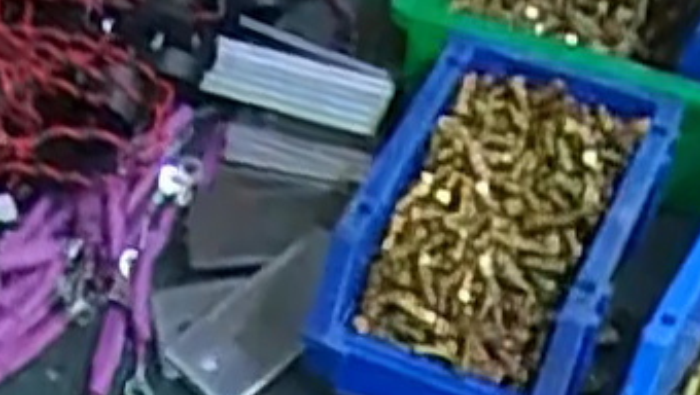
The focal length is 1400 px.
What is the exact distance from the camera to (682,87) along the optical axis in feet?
1.937

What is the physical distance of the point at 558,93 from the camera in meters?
0.596

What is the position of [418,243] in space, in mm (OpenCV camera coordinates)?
(27, 18, 548)

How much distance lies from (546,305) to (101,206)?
199 mm

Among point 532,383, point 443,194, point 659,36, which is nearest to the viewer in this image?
point 532,383

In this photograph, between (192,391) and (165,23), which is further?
(165,23)

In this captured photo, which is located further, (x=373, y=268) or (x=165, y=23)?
(x=165, y=23)

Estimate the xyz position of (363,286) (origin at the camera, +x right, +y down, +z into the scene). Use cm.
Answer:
(0.5, 3.4, 53.9)

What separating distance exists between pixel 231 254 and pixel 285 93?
9.9 centimetres

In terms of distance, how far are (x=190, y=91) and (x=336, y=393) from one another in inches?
7.10

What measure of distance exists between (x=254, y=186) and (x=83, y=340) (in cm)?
10.7

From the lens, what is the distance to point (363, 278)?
54.0cm

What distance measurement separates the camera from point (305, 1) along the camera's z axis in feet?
2.448

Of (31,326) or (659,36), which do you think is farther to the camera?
(659,36)

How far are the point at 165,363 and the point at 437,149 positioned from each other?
0.139 meters

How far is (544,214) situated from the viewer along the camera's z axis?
564 mm

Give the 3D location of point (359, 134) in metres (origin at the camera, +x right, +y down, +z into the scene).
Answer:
(0.004, -0.029, 0.651)

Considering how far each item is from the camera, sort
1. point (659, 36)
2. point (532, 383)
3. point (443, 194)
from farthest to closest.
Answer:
point (659, 36), point (443, 194), point (532, 383)

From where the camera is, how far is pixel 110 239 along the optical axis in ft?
1.955

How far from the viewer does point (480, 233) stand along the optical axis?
21.55 inches

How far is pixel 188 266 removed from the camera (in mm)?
597

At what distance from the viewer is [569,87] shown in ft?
1.958

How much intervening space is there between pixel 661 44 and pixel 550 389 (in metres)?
0.223
